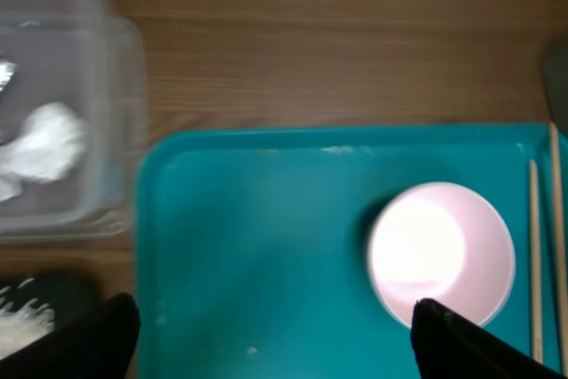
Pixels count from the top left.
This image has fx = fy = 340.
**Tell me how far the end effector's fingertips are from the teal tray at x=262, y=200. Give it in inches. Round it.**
8 in

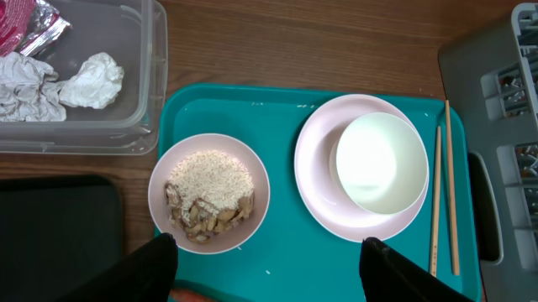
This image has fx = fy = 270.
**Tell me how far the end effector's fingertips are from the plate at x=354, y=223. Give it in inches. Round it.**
11 in

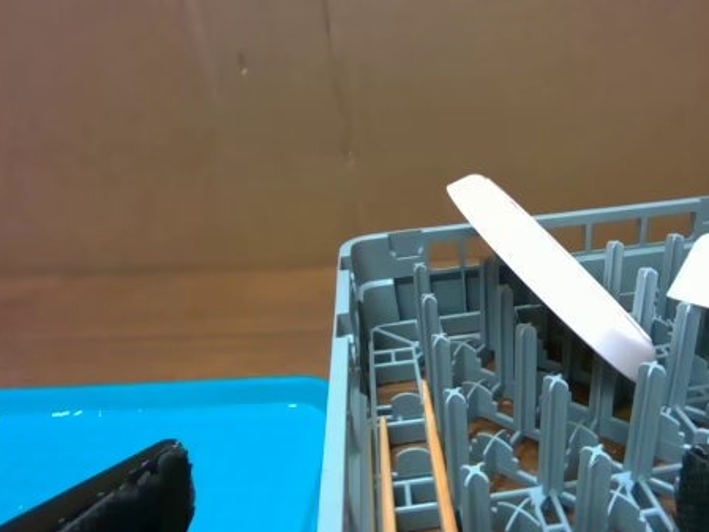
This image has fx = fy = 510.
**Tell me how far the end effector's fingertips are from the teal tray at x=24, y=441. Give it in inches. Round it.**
17 in

